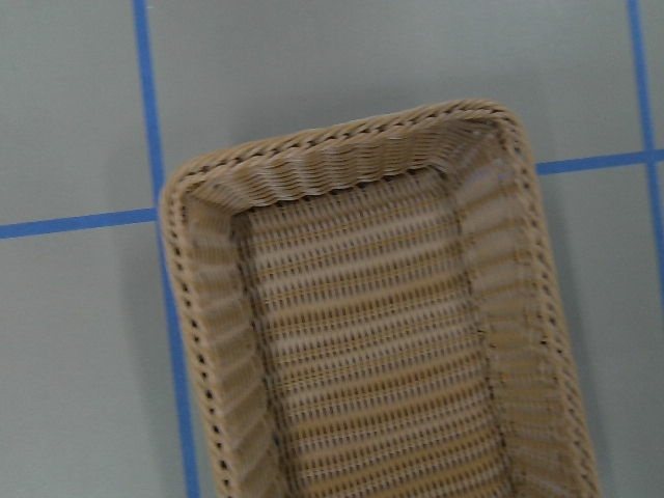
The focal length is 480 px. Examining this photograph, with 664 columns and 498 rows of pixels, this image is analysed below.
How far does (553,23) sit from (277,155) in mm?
281

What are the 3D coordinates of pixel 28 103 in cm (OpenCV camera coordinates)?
(-22.4, -10.9, 35.4)

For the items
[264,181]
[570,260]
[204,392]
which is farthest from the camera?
[570,260]

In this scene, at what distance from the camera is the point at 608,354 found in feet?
1.344

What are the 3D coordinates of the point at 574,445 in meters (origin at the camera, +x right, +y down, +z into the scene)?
(0.161, 0.130, 0.319)

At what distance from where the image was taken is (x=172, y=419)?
362 millimetres

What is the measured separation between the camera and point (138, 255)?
36.1cm

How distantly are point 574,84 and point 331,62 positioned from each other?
0.692 feet

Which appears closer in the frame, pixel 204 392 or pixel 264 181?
pixel 204 392

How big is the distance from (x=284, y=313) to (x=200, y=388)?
0.299ft

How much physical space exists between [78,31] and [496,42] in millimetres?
332

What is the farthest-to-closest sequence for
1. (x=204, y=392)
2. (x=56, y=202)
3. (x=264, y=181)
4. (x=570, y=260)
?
(x=570, y=260) → (x=56, y=202) → (x=264, y=181) → (x=204, y=392)

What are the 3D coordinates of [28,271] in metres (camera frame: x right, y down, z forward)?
(-0.223, 0.015, 0.352)

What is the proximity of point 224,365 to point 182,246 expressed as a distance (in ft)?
0.268

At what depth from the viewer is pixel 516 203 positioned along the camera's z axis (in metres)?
0.331

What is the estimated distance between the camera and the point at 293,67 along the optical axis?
1.252 feet

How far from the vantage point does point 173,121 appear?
14.48 inches

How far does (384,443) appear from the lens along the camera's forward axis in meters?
0.372

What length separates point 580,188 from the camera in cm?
41.2

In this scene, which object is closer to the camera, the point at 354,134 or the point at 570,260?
the point at 354,134

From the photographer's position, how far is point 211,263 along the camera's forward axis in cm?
32.9

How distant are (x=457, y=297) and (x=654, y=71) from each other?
27.5 cm
